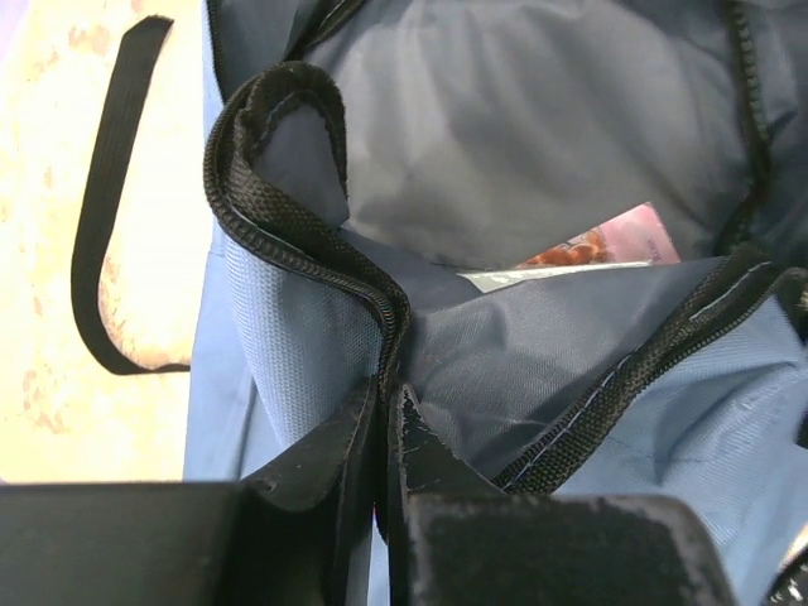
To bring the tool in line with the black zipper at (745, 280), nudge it right.
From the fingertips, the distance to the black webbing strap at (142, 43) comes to 39.6cm.
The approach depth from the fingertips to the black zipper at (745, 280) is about 2.0cm.
